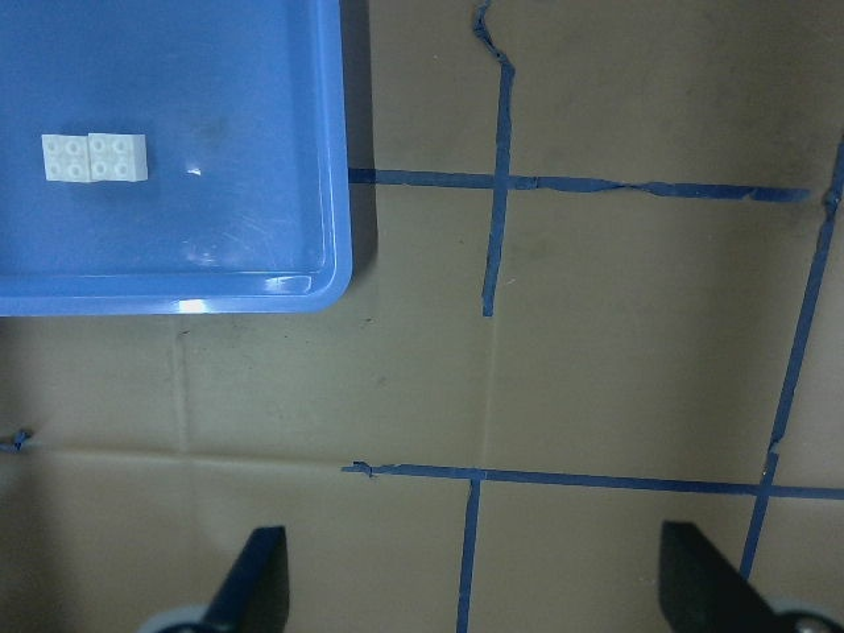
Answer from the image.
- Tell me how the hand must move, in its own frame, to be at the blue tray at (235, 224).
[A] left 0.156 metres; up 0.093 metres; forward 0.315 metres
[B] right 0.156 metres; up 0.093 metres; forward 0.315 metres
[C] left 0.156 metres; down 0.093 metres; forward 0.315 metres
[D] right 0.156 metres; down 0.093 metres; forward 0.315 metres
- [A]
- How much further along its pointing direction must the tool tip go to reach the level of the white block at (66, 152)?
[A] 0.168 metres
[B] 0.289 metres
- [B]
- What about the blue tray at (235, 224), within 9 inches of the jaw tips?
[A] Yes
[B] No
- [B]
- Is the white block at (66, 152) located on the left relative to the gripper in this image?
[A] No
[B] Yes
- [B]
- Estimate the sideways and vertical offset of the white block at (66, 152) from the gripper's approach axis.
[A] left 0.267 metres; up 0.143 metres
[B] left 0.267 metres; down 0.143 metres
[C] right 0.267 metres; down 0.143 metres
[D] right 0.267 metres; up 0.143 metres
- [A]
